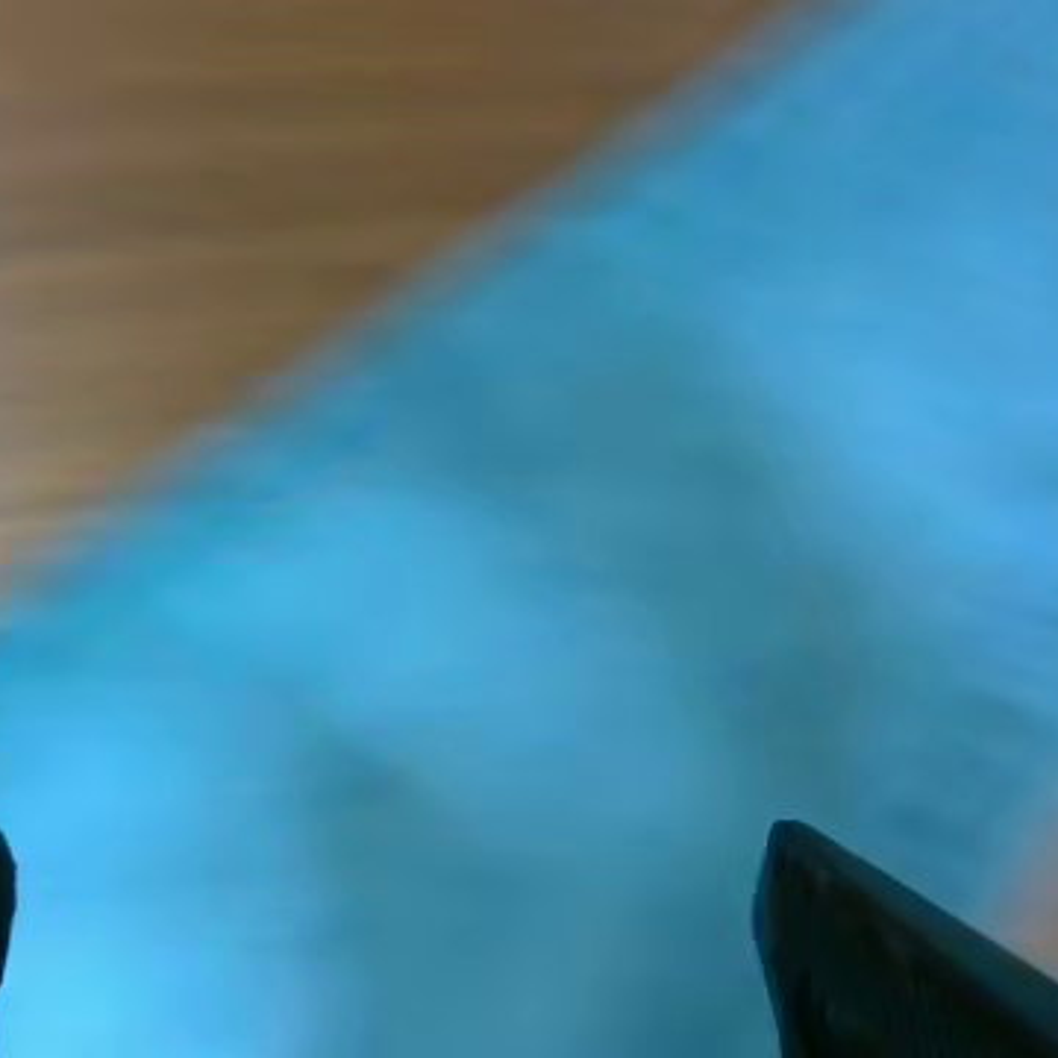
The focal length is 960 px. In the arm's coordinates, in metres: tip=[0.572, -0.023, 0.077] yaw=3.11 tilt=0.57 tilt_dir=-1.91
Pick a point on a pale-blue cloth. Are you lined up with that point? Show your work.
Pale-blue cloth: pixel (750, 518)
Spot straight below the gripper: (297, 748)
Offset right in the image: about 0.095 m
Offset up in the image: about 0.046 m
Image right, in the arm's axes = (cos(yaw), sin(yaw)) = (cos(3.11), sin(3.11)) = (-1.000, 0.032)
Image up, in the arm's axes = (-sin(yaw), cos(yaw)) = (-0.032, -1.000)
Move = offset right * image right + offset up * image up = 0.095 * (-1.000, 0.032) + 0.046 * (-0.032, -1.000) = (-0.096, -0.043) m
New position = tip + move = (0.572, -0.023) + (-0.096, -0.043) = (0.476, -0.066) m
Length of the move = sqrt((-0.096)^2 + (-0.043)^2) = 0.105 m
Lined up (within 0.02 m)? 0.105 >= 0.02, so no
